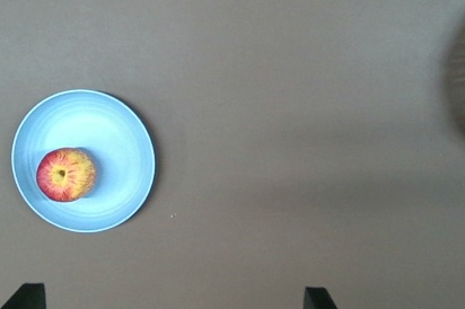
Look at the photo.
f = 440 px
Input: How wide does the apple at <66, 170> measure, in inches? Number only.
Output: 3.0
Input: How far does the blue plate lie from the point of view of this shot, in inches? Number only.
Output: 24.0
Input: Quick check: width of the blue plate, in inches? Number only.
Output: 7.8
